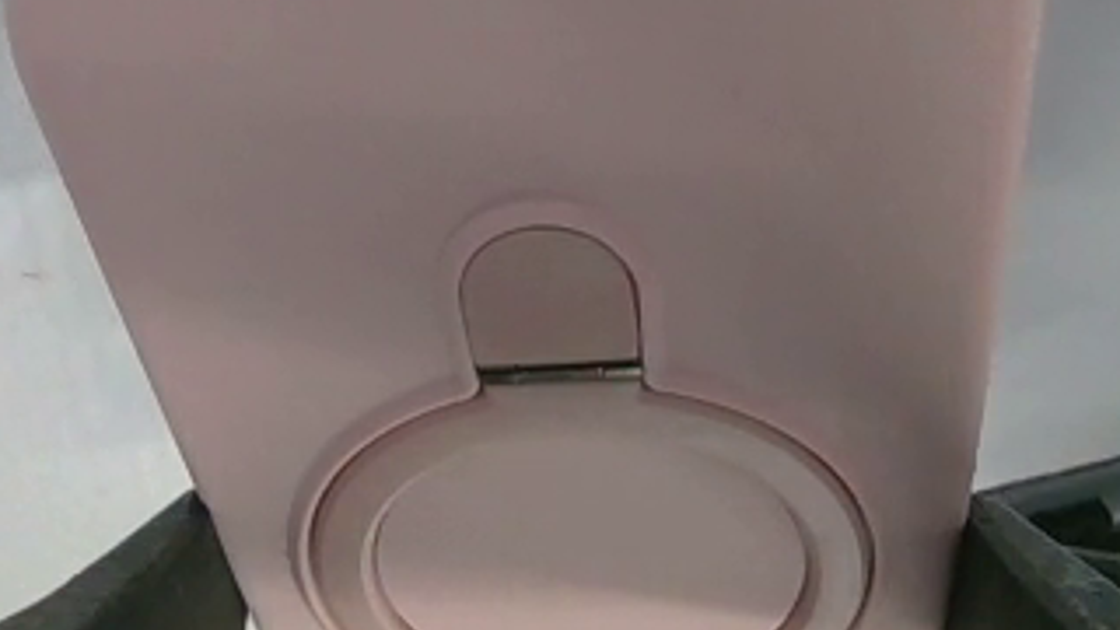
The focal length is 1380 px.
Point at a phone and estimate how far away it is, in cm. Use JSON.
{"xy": [537, 152], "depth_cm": 9.9}
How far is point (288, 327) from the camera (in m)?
0.11
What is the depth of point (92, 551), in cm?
24.2
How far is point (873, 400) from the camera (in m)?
0.12
